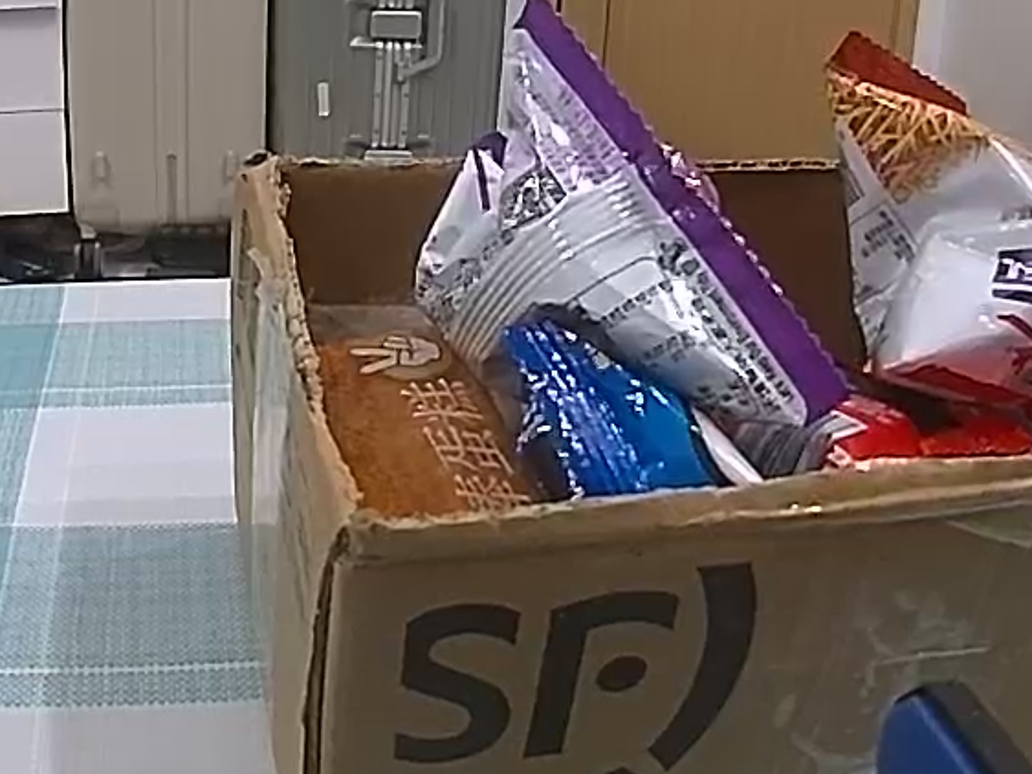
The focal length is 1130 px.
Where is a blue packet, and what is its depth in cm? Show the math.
Position in the image: (602, 422)
Endpoints: (520, 456), (659, 382)
Size in pixels = √((659 − 520)² + (456 − 382)²) = 157 px
Actual size ≈ 2.7 cm
Depth = focal length × actual size / size in pixels = 1130 × 2.7 / 157 = 19.4 cm
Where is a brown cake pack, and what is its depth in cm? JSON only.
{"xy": [418, 422], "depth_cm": 21.1}
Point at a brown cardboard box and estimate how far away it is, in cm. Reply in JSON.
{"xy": [770, 672], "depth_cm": 16.2}
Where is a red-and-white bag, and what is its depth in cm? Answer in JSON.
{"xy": [988, 288], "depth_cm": 21.0}
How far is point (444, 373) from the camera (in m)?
0.22
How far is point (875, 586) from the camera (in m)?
0.16
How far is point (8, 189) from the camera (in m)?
1.67
